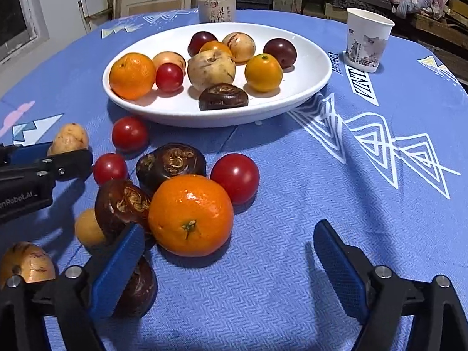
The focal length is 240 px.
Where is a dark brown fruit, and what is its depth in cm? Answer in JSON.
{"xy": [218, 97], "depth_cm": 18.7}
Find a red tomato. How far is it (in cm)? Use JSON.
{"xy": [235, 171], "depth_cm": 14.2}
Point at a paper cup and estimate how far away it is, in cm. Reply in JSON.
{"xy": [368, 29], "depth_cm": 24.3}
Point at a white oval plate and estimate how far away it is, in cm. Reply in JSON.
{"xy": [310, 72], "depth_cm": 24.4}
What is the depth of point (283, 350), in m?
0.09
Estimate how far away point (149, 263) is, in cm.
12.8
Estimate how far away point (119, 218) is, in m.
0.12
